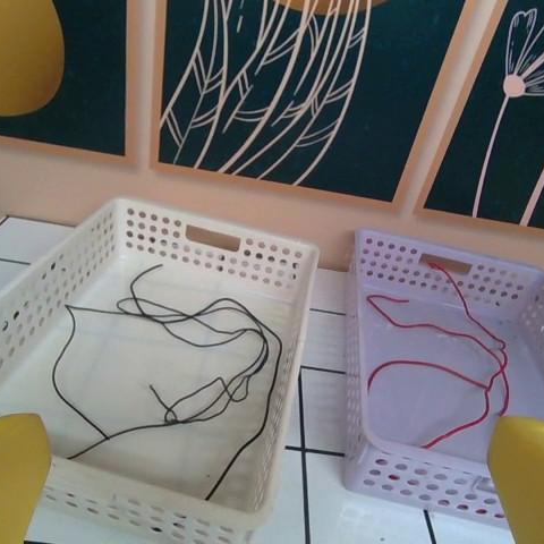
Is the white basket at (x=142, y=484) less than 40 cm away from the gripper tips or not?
Yes.
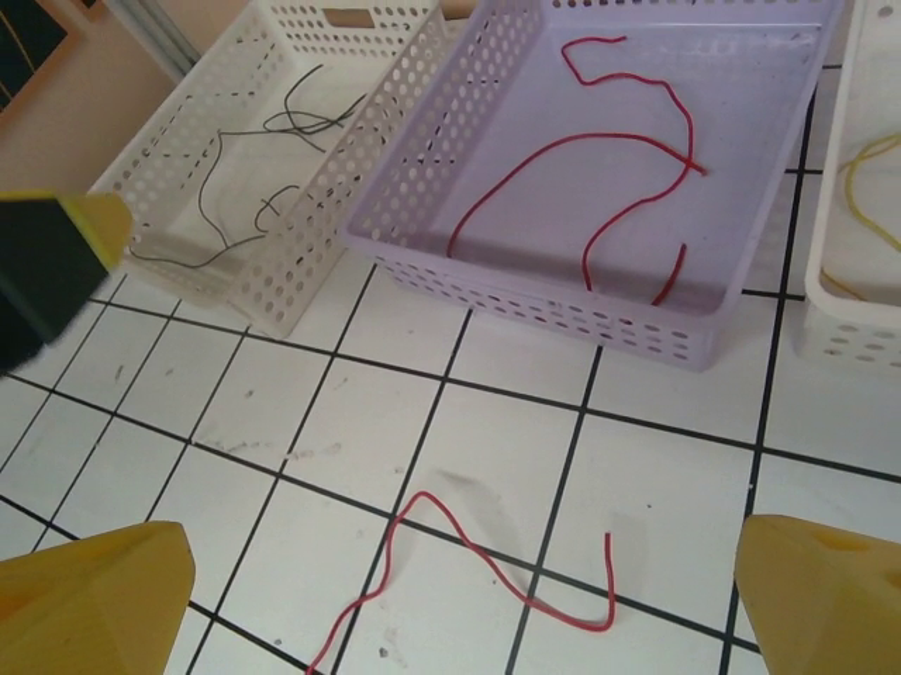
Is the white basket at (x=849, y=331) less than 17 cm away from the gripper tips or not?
No.
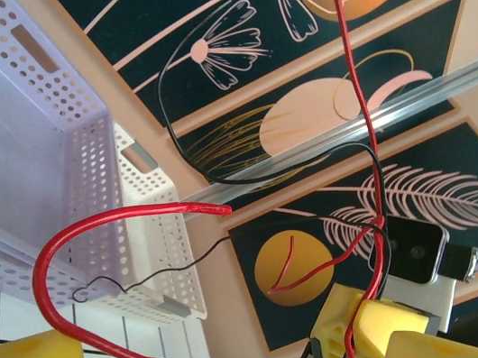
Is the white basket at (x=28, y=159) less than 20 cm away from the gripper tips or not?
No.
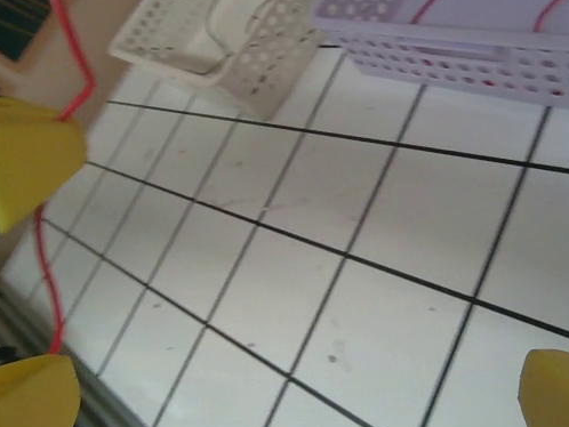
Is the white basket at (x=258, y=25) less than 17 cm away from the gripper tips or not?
No.
